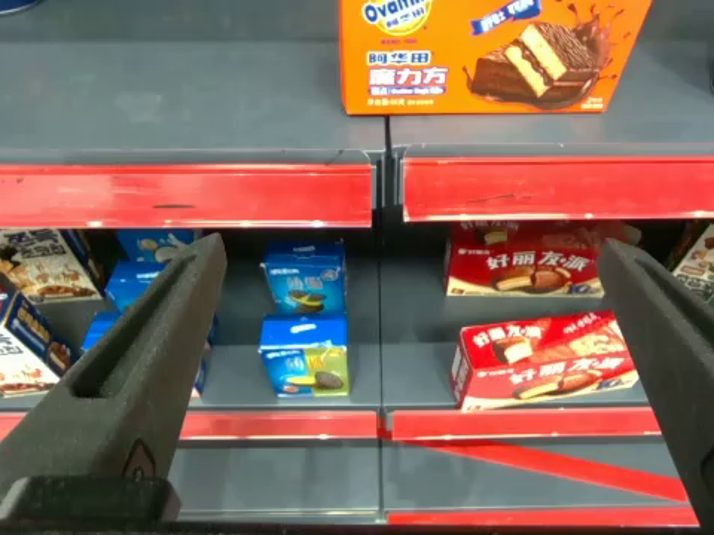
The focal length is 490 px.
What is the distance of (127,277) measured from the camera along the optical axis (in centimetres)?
60.1

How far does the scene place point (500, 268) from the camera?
0.68 metres

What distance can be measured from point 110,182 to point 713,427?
342 mm

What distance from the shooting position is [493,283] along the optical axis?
70.3 cm

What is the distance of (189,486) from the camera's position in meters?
0.91

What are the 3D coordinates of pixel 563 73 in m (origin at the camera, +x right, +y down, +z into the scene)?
(0.136, -0.129, 0.311)

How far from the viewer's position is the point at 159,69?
1.245 ft

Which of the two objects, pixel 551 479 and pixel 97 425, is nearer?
pixel 97 425

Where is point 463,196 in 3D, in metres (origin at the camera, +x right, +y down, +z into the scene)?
(0.072, -0.049, 0.327)

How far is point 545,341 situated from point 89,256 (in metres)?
0.62

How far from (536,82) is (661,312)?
269 mm

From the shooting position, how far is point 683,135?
0.31 meters

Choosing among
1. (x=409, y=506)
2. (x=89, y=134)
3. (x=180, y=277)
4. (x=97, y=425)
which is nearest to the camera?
(x=97, y=425)

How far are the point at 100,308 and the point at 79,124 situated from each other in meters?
0.45

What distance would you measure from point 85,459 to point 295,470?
944mm

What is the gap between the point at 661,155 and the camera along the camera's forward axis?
31.0cm

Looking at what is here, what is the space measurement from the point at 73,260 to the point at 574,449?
0.93 meters

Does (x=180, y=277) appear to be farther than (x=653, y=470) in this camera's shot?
No

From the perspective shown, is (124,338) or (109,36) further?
(109,36)

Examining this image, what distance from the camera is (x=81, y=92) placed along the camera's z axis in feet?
1.17

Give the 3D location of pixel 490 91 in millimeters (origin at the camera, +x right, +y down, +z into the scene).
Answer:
(91, -121, 326)

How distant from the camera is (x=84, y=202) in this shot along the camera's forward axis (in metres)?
0.33

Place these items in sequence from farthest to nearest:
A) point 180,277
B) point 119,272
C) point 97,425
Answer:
1. point 119,272
2. point 180,277
3. point 97,425
